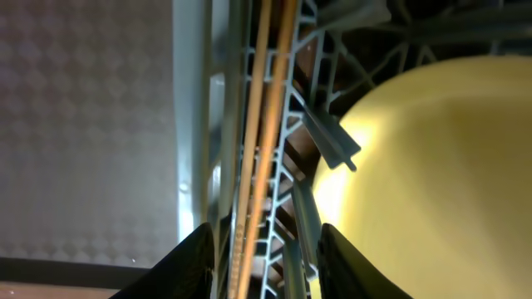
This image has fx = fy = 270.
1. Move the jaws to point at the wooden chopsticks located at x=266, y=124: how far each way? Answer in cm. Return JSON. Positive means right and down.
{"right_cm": 0.1, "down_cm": -1.2}
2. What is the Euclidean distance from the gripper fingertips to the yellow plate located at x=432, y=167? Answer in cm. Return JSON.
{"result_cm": 14.8}
